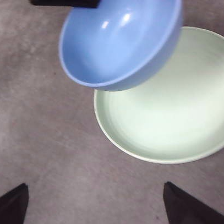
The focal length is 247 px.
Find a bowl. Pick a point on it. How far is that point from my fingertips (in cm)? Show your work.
Where the fingertips would meet: pixel (97, 190), depth: about 12.3 cm
Bowl: pixel (116, 40), depth: about 30.1 cm
Ahead = object depth - fingertip depth = 30.1 - 12.3 = 17.8 cm
Right of the fingertips: about 2.4 cm
Down from the fingertips: about -13.9 cm
Total distance = sqrt(ahead^2 + right^2 + down^2) = sqrt(17.8^2 + 2.4^2 + (-13.9)^2) = 22.7 cm
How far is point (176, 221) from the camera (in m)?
0.106
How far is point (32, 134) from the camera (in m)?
0.396
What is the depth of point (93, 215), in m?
0.321
